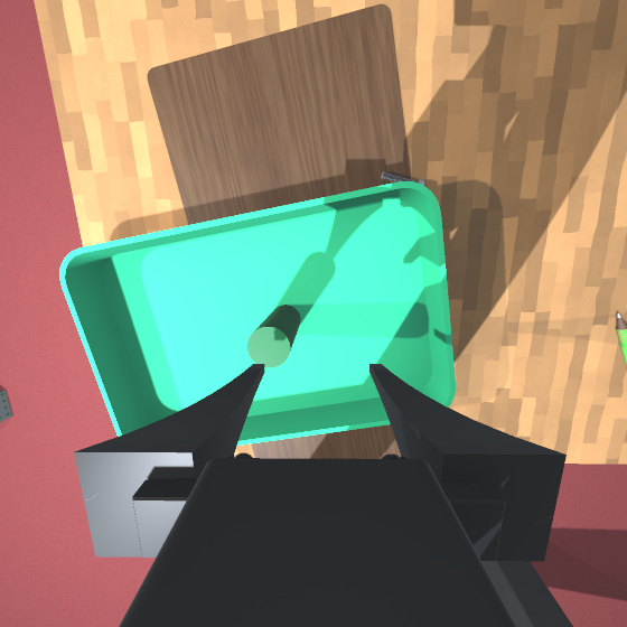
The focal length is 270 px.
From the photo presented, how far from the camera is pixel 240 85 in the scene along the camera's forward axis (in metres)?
0.224

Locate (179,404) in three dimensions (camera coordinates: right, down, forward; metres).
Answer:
(-0.142, 0.097, 0.286)

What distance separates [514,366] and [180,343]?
13.11 inches

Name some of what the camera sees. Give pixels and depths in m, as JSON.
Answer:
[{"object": "tray", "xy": [231, 281], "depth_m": 0.256}, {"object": "bolt", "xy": [395, 178], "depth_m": 0.229}, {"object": "cylinder", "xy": [274, 337], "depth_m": 0.180}]

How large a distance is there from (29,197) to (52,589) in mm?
1747

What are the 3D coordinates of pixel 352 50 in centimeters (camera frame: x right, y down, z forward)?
(3.1, -21.1, 21.6)

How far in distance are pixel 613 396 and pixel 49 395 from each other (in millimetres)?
1556

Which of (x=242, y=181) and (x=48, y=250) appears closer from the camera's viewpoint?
(x=242, y=181)

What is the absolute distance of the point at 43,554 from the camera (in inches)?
48.19

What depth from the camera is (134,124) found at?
0.769 ft

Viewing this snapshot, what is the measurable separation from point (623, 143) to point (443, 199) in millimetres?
147

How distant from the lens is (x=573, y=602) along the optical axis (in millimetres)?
1161

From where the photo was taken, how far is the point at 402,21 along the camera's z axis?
0.211m

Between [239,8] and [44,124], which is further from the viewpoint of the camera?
[44,124]

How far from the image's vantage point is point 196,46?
0.220 m

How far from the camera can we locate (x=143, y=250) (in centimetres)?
25.3

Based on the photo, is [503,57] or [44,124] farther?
[44,124]

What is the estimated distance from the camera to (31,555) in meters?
1.228
